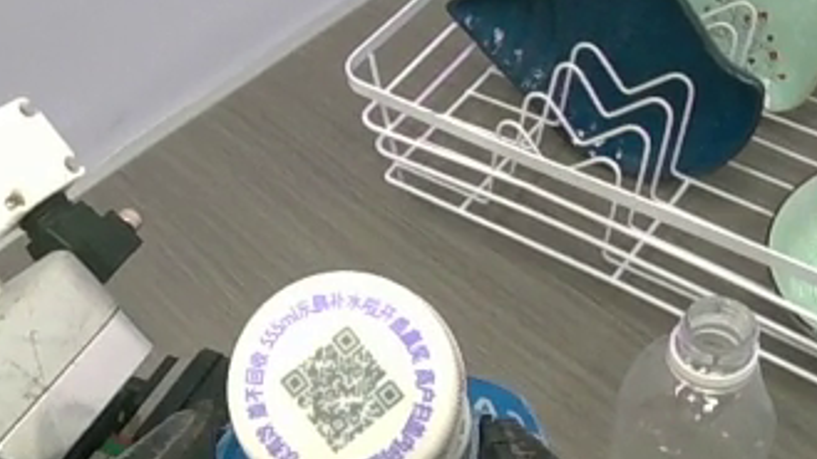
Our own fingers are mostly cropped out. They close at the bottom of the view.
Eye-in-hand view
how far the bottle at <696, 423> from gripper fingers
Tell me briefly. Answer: 25.6 cm.
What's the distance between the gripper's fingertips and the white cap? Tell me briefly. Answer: About 3.3 cm.
